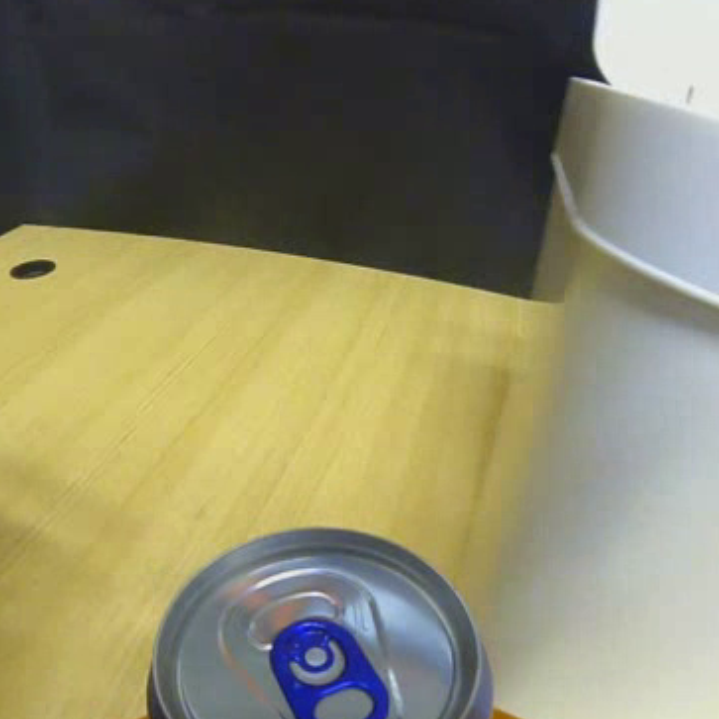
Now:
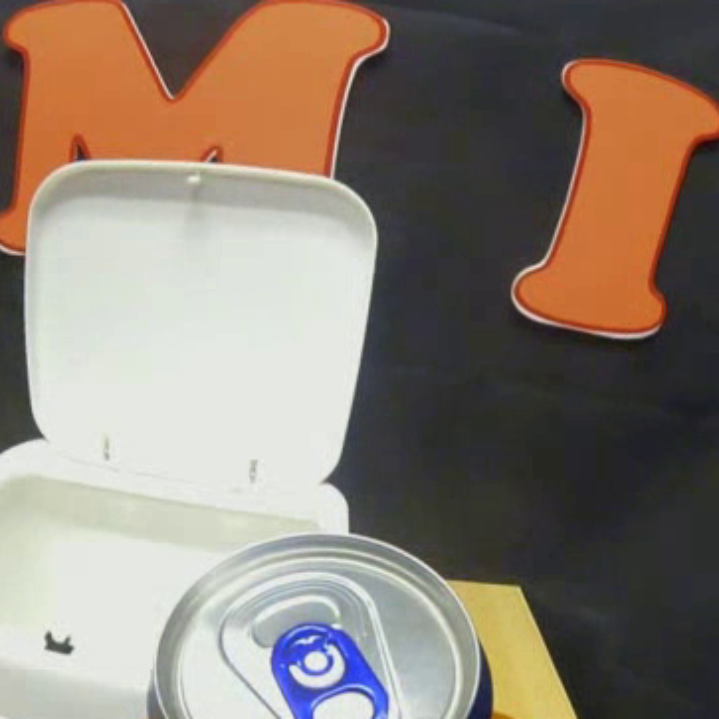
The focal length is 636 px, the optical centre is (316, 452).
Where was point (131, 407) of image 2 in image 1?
out of view
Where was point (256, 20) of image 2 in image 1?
out of view
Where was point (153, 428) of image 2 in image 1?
out of view
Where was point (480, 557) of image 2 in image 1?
out of view
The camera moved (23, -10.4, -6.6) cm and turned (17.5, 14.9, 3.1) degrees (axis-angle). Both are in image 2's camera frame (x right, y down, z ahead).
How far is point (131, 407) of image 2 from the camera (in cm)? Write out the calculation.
In image 1: out of view, so can't triangulate
Depth by eye: about 36.3 cm
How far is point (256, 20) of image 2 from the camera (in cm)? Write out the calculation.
In image 1: out of view, so can't triangulate
Depth by eye: about 41.7 cm
